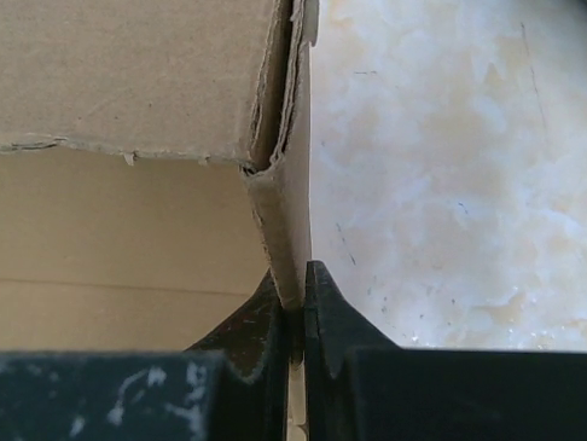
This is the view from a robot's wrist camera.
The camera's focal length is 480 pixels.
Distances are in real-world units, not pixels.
the spot at pixel x=133, y=265 to the spot at pixel x=64, y=311 straight line - 6.1 centimeters
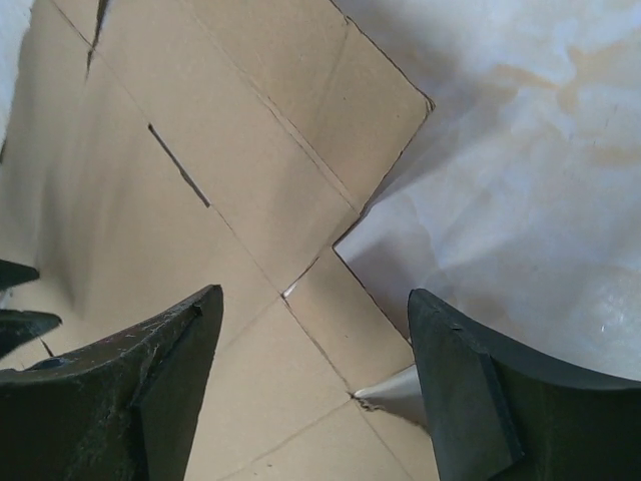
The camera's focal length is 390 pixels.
the spot at pixel x=161, y=444 to the spot at pixel x=554, y=318 straight line - 12.6 centimeters
